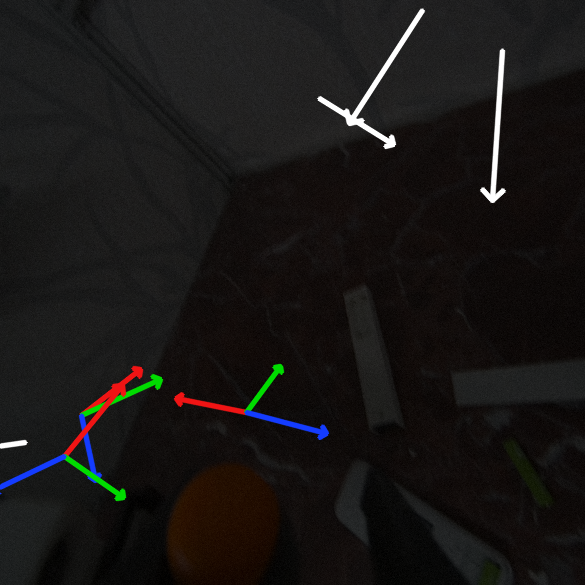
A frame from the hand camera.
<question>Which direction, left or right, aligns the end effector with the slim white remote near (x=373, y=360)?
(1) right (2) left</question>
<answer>(1)</answer>
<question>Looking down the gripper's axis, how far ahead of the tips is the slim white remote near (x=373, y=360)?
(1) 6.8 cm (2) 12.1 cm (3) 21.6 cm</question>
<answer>(3)</answer>
